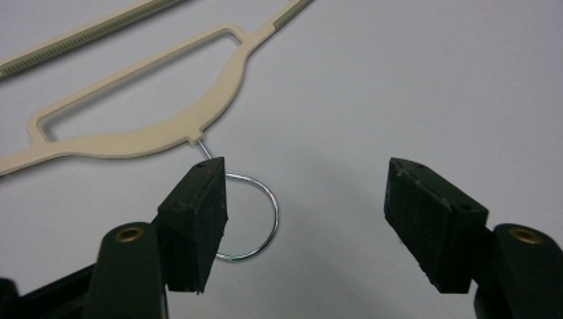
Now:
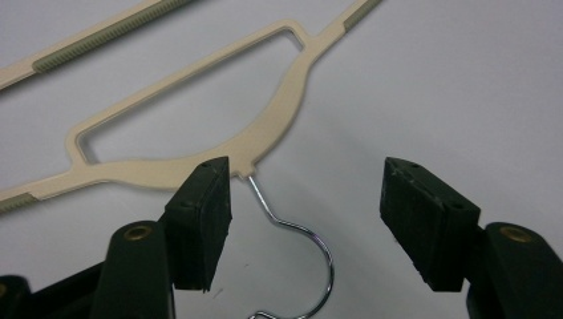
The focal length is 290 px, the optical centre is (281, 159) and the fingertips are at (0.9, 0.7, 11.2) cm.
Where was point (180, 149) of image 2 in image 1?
[136, 125]
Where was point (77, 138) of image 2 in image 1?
[39, 122]
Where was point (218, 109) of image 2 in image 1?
[169, 93]
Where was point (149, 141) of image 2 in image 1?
[107, 121]
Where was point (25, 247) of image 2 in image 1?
out of view
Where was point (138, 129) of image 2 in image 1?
[97, 112]
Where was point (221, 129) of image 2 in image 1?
[172, 107]
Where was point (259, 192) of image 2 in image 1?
[208, 153]
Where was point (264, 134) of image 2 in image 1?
[210, 107]
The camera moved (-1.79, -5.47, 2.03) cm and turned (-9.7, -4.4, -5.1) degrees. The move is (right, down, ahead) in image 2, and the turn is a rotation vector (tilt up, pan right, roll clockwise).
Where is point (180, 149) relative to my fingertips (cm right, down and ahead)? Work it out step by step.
Same point in image 1: (136, 125)
Lens distortion: small
Corrected for the turn = (136, 125) rotated by (9.7, 4.4, 5.1) degrees = (164, 64)
Parallax in y = 64 - 149 = -85 px
Pixels from centre = 64 - 159 = -95 px
Depth = (focal length * move down - pixels from centre * move ahead) / parallax = (290 * (-5.47) - (-95) * 2.03) / (-85) = (-1586.3 - (-192.85)) / (-85) = -1393.45 / (-85) = 16.4 cm
Right of the camera = (x - centre x) * depth / focal length = (180 - 281) * 16.4 / 290 = -5.7 cm
Down from the camera = (y - centre y) * depth / focal length = (149 - 159) * 16.4 / 290 = -0.6 cm
Offset = (right, down, depth) - fingertips = (-5.7, -0.6, 16.4) - (0.9, 0.7, 11.2) = (-6.6, -1.3, 5.2) cm
Would the fingertips close on that exact spot? no
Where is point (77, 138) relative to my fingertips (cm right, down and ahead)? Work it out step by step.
Same point in image 1: (39, 122)
Lens distortion: small
Corrected for the turn = (39, 122) rotated by (9.7, 4.4, 5.1) degrees = (72, 54)
Parallax in y = 54 - 138 = -84 px
Pixels from centre = 54 - 159 = -105 px
Depth = (focal length * move down - pixels from centre * move ahead) / parallax = (290 * (-5.47) - (-105) * 2.03) / (-84) = (-1586.3 - (-213.15)) / (-84) = -1373.15 / (-84) = 16.3 cm
Right of the camera = (x - centre x) * depth / focal length = (77 - 281) * 16.3 / 290 = -11.5 cm
Down from the camera = (y - centre y) * depth / focal length = (138 - 159) * 16.3 / 290 = -1.2 cm
Offset = (right, down, depth) - fingertips = (-11.5, -1.2, 16.3) - (0.9, 0.7, 11.2) = (-12.4, -1.9, 5.1) cm
Would the fingertips close on that exact spot? no
